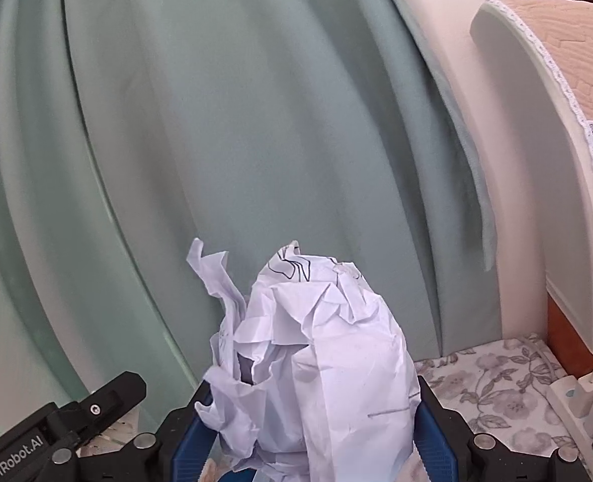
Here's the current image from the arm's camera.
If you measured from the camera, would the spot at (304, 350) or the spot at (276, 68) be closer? The spot at (304, 350).
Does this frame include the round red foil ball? No.
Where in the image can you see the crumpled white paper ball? (321, 385)
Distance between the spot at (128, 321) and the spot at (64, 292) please Approx. 14.3cm.
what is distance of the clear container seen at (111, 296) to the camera No clear container in view, so I can't say.
